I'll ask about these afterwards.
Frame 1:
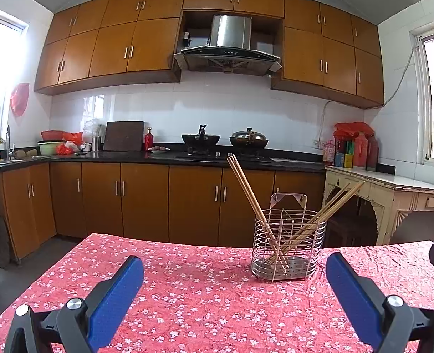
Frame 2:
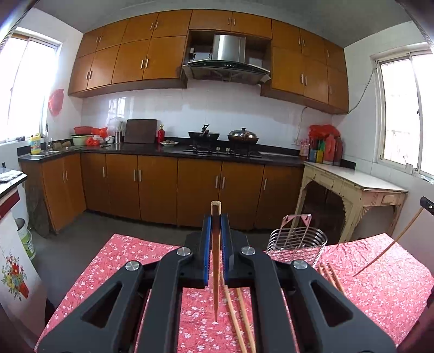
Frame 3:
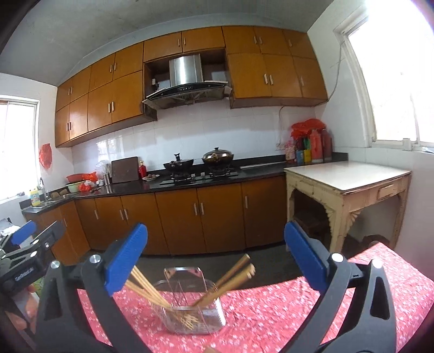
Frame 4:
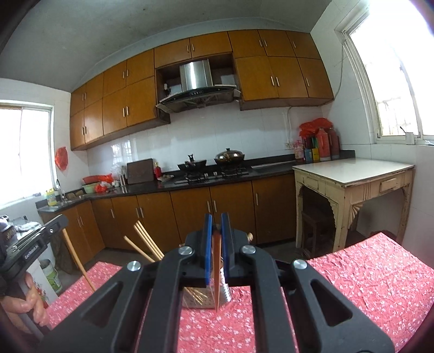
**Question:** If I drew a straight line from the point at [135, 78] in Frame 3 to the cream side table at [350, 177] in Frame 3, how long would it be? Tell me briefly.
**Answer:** My estimate is 2.03 m.

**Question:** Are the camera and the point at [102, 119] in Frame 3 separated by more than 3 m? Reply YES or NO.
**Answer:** NO

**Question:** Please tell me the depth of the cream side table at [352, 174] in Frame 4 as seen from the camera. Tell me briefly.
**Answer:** Looks like 0.68 m.

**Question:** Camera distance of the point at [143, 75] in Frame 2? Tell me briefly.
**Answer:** 1.35 m or so.

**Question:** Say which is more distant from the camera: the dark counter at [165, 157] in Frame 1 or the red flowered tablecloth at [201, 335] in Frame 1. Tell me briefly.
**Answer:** The dark counter is further away.

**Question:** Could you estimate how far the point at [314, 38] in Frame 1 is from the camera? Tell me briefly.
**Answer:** Estimated at 1.54 m.

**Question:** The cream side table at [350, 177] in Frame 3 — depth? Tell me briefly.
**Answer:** Somewhere near 0.72 m.

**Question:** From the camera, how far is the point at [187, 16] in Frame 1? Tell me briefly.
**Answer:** Approximately 1.62 m.

